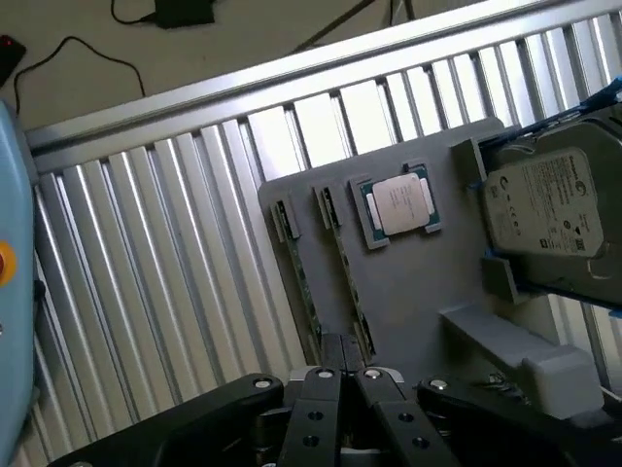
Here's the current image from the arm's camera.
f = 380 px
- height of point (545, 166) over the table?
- 102 mm
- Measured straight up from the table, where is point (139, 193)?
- 0 mm
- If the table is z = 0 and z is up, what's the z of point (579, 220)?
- 118 mm
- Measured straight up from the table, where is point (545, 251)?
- 80 mm
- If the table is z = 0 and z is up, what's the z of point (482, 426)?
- 233 mm
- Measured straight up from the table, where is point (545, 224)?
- 87 mm
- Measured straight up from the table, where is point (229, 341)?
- 0 mm
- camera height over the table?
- 321 mm
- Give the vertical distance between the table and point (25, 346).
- 38 mm
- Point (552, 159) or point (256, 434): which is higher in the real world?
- Point (256, 434)
